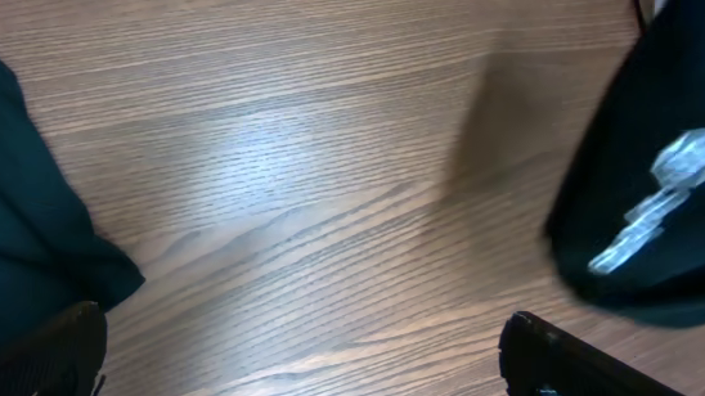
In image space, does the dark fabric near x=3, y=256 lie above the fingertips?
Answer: yes
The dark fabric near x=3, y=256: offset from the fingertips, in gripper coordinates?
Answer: 8.0 in left, then 3.8 in down, then 6.1 in forward
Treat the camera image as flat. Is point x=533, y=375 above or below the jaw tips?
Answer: below
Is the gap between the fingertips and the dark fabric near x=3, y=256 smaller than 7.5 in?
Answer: no
